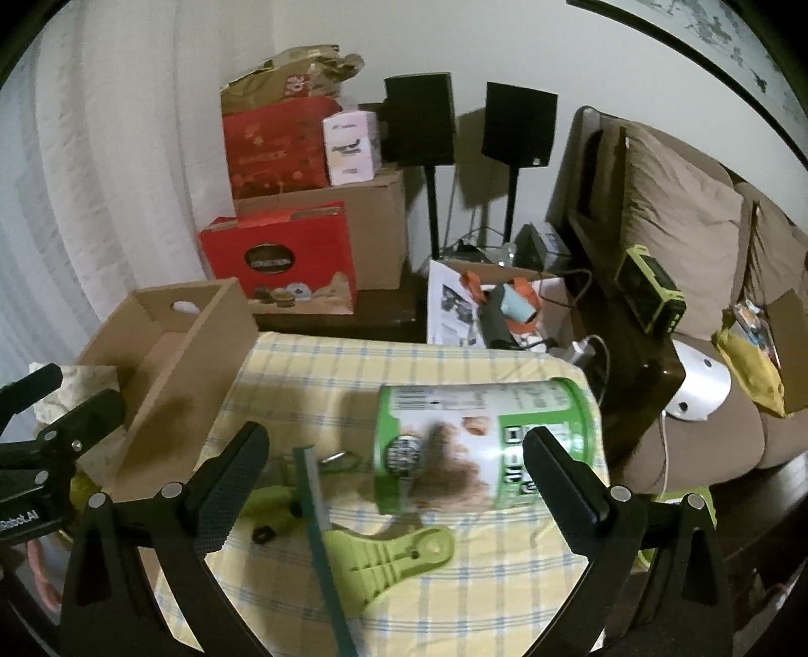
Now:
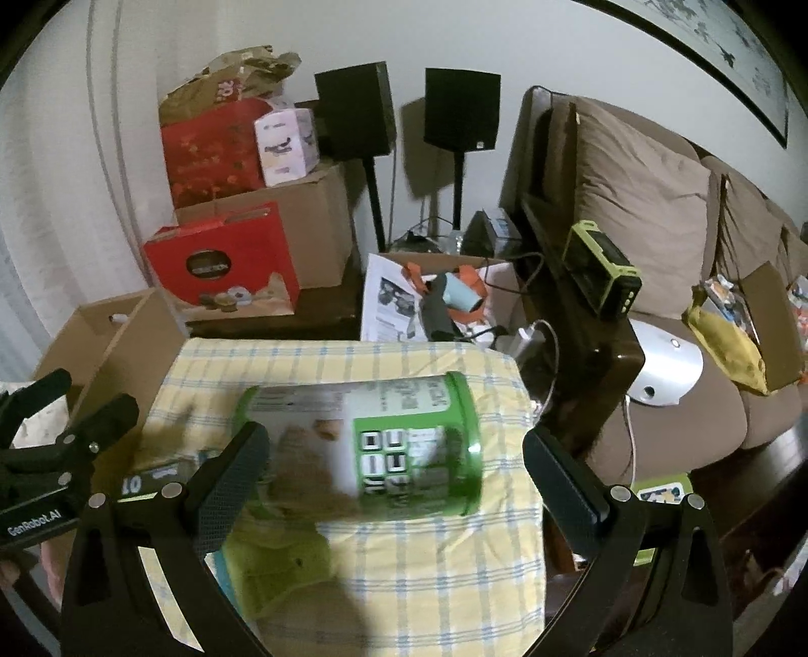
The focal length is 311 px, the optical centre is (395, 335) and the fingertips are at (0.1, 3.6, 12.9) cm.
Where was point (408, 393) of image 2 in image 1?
[536, 394]
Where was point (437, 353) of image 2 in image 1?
[520, 360]
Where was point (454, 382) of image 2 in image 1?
[568, 386]
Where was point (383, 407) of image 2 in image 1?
[519, 405]
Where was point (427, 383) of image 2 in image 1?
[548, 386]
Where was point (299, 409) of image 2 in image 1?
[444, 407]
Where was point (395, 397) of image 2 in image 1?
[527, 398]
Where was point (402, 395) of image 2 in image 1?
[532, 396]
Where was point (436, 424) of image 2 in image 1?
[562, 420]
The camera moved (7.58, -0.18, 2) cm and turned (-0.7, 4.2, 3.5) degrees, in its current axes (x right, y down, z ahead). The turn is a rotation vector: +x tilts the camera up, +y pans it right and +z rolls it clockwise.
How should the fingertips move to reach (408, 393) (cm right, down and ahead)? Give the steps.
In image 1: (536, 394)
Lens distortion: too large to triangulate
Estimated depth ≈ 18.0 cm
Right of the camera = (x - centre x) × depth / focal length = (408 - 395) × 18.0 / 311 = 0.8 cm
Down from the camera = (y - centre y) × depth / focal length = (393 - 335) × 18.0 / 311 = 3.4 cm
From the fingertips = (right, down, depth) - fingertips = (0.8, 3.4, 18.0) - (0.1, 3.6, 12.9) = (0.7, -0.2, 5.1) cm
Is that point where the fingertips would close? no
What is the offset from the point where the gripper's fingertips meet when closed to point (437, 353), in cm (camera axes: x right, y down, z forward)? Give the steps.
In image 1: (520, 360)
Lens distortion: too large to triangulate
Estimated depth ≈ 32.6 cm
Right of the camera = (x - centre x) × depth / focal length = (437 - 395) × 32.6 / 311 = 4.4 cm
Down from the camera = (y - centre y) × depth / focal length = (353 - 335) × 32.6 / 311 = 1.9 cm
From the fingertips = (right, down, depth) - fingertips = (4.4, 1.9, 32.6) - (0.1, 3.6, 12.9) = (4.3, -1.7, 19.7) cm
Is that point where the fingertips would close? no
